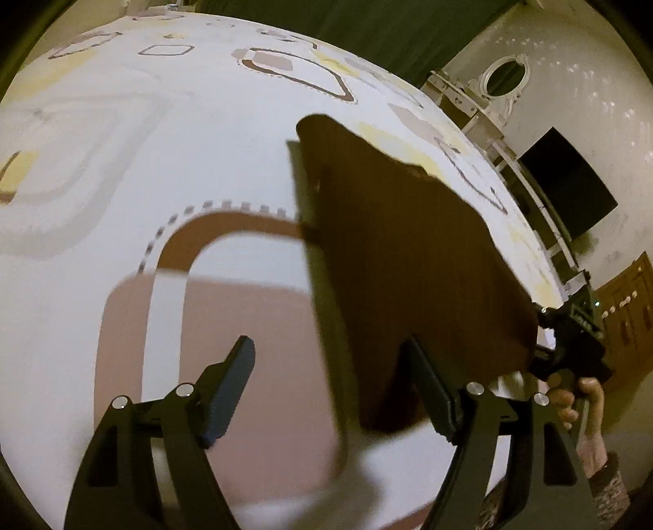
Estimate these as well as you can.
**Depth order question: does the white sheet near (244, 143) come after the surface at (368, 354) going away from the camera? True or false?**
true

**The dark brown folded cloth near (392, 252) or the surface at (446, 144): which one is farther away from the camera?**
surface at (446, 144)

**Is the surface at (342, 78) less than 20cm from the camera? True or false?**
false

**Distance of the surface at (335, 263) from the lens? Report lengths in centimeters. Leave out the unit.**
13.1

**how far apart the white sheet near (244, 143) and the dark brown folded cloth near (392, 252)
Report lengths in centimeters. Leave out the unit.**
12.7

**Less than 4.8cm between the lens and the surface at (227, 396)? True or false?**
false

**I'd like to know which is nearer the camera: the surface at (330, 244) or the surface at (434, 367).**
surface at (434, 367)

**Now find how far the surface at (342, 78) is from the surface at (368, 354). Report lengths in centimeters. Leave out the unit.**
48.5

